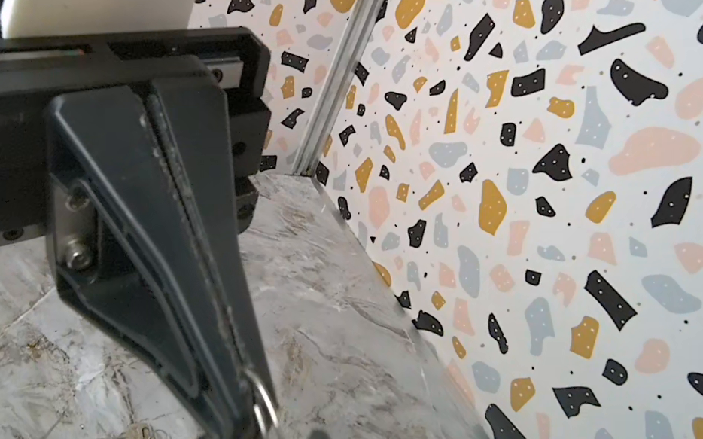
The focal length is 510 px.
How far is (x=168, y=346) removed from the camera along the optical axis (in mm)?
119

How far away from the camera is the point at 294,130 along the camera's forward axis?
93.8cm

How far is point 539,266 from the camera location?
2.049 ft

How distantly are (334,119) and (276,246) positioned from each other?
29.9cm

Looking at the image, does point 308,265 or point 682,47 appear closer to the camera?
point 682,47

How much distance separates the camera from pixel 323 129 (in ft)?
3.083

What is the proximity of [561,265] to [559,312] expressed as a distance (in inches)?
1.88

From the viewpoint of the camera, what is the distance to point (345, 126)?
91.0cm

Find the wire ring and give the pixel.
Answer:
[267, 400]

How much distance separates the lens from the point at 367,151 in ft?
2.815

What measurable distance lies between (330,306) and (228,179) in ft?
1.894

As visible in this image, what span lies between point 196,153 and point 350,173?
0.777 m

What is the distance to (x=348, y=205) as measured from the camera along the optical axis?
893 millimetres

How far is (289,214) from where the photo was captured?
31.93 inches

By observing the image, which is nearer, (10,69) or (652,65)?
(10,69)

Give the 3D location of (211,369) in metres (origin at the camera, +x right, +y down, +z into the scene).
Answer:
(-0.029, 0.028, 0.101)

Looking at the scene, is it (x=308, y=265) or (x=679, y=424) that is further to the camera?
(x=308, y=265)

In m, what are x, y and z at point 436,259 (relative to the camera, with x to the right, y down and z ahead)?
(0.109, 0.048, 0.740)
